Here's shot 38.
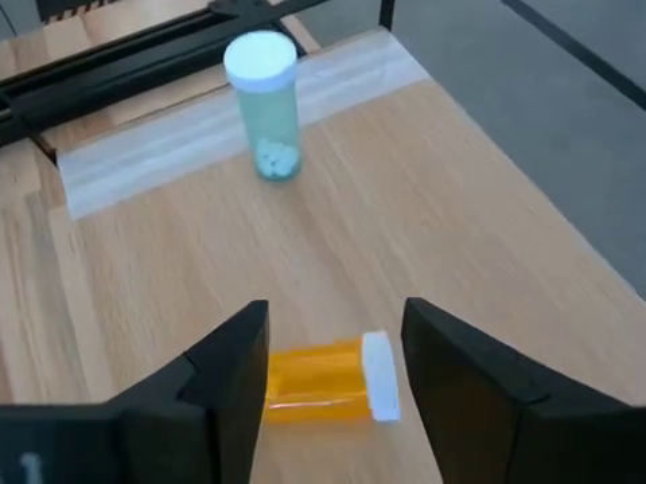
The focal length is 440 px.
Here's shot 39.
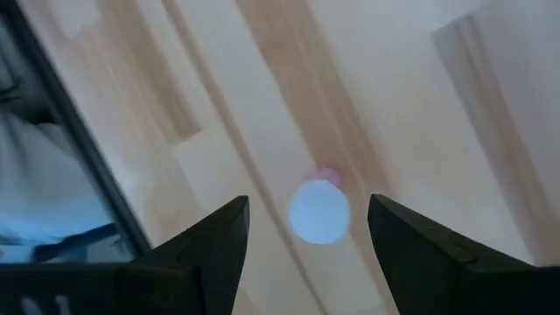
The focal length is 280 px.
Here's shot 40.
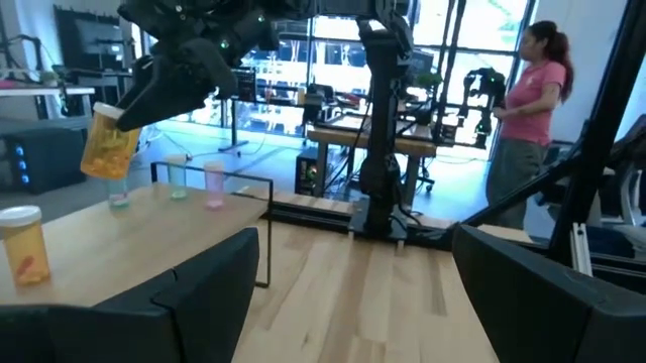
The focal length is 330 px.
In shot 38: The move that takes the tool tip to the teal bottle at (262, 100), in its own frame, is 24 millimeters left, 49 millimeters up and 77 millimeters forward.
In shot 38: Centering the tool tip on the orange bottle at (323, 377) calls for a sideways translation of 2 millimeters left.
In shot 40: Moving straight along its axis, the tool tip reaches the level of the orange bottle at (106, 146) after 202 millimeters.
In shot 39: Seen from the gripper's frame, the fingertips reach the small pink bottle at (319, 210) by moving 5 millimeters right, 10 millimeters down and 14 millimeters forward.
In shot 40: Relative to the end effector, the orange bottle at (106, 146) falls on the left.
